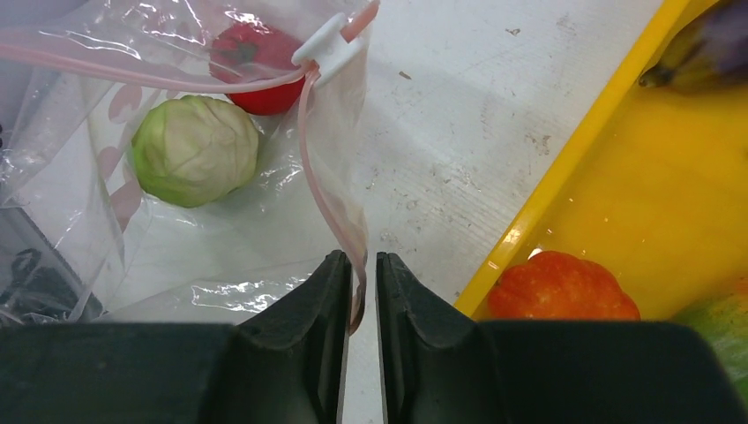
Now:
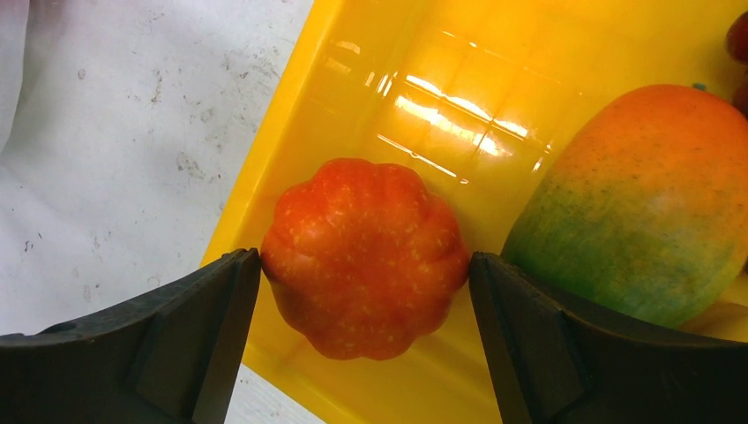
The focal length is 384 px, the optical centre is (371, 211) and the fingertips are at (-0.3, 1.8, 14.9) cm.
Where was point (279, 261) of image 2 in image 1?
[528, 313]
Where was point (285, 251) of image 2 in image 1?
[533, 307]
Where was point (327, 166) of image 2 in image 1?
[552, 255]
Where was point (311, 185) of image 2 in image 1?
[544, 266]
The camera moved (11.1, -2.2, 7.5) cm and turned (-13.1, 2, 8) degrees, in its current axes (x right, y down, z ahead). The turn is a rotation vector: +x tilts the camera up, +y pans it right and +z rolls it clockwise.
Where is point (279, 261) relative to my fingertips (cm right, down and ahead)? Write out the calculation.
Same point in image 1: (528, 313)
Lens distortion: small
Corrected for the turn = (528, 313) rotated by (13.1, -2, -8) degrees = (515, 202)
Shift in x = 515 - 279 = 236 px
Pixels from centre = 515 - 371 = 144 px
Depth = (focal length × move right - pixels from centre × move ahead) / shift = (384 × 11.1 - 144 × 7.5) / 236 = (4262.4 - 1080) / 236 = 3182.4 / 236 = 13.5 cm
Right of the camera = (x - centre x) × depth / focal length = (279 - 371) × 13.5 / 384 = -3.2 cm
Down from the camera = (y - centre y) × depth / focal length = (261 - 211) × 13.5 / 384 = 1.8 cm
Offset = (right, down, depth) - fingertips = (-3.2, 1.8, 13.5) - (-0.3, 1.8, 14.9) = (-2.9, 0.0, -1.4) cm
If I closed now, would that point be between the fingertips? maybe
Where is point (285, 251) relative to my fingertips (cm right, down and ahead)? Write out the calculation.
Same point in image 1: (533, 307)
Lens distortion: small
Corrected for the turn = (533, 307) rotated by (13.1, -2, -8) degrees = (519, 195)
Shift in x = 519 - 285 = 234 px
Pixels from centre = 519 - 371 = 148 px
Depth = (focal length × move right - pixels from centre × move ahead) / shift = (384 × 11.1 - 148 × 7.5) / 234 = (4262.4 - 1110) / 234 = 3152.4 / 234 = 13.5 cm
Right of the camera = (x - centre x) × depth / focal length = (285 - 371) × 13.5 / 384 = -3.0 cm
Down from the camera = (y - centre y) × depth / focal length = (251 - 211) × 13.5 / 384 = 1.4 cm
Offset = (right, down, depth) - fingertips = (-3.0, 1.4, 13.5) - (-0.3, 1.8, 14.9) = (-2.7, -0.4, -1.4) cm
If I closed now, would that point be between the fingertips? maybe
